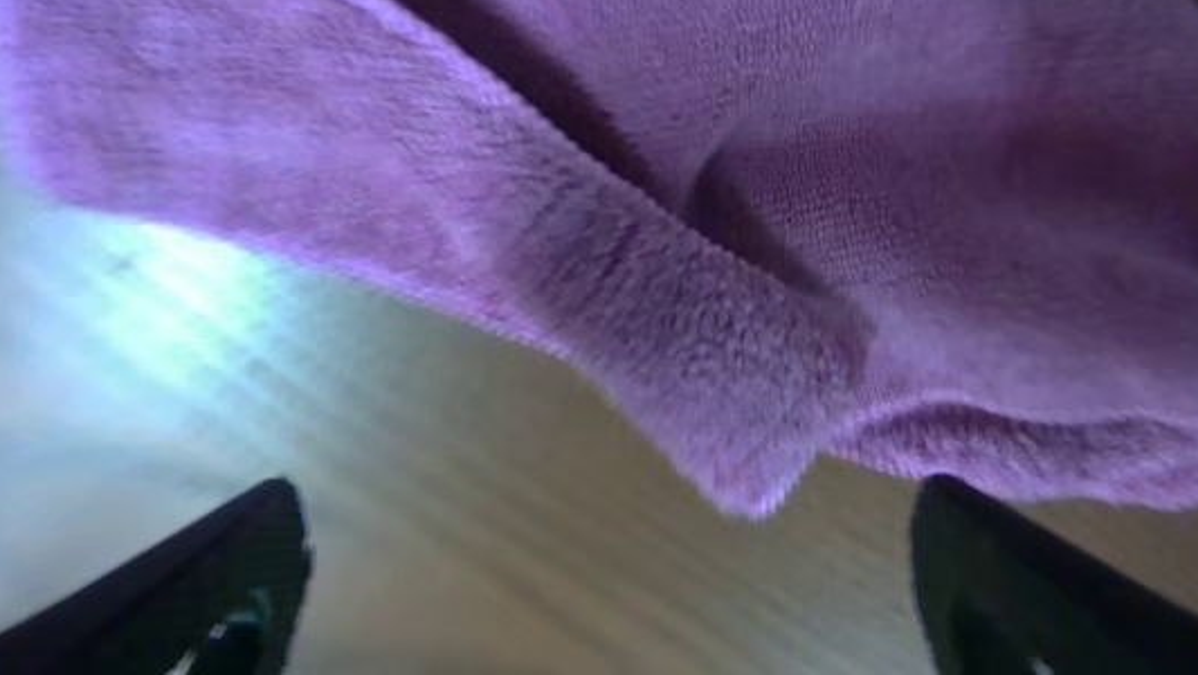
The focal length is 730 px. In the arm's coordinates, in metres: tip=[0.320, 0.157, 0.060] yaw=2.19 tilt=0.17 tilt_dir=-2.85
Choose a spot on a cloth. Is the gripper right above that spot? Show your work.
Cloth: at (796, 133)
Where the gripper would land: (581, 341)
Gap right in the image ≈ 0.042 m
Gap up in the image ≈ 0.046 m
Image right, in the arm's axes = (cos(yaw), sin(yaw)) = (cos(2.19), sin(2.19)) = (-0.580, 0.814)
Image up, in the arm's axes = (-sin(yaw), cos(yaw)) = (-0.814, -0.580)
Move = gap right × image right + gap up × image up = 0.042 × (-0.580, 0.814) + 0.046 × (-0.814, -0.580) = (-0.062, 0.008) m
New position = tip + move = (0.320, 0.157) + (-0.062, 0.008) = (0.258, 0.165) m
Length of the move = √((-0.062)² + 0.008²) = 0.063 m
Lined up (within 0.02 m)? 0.063 ≥ 0.02, so no
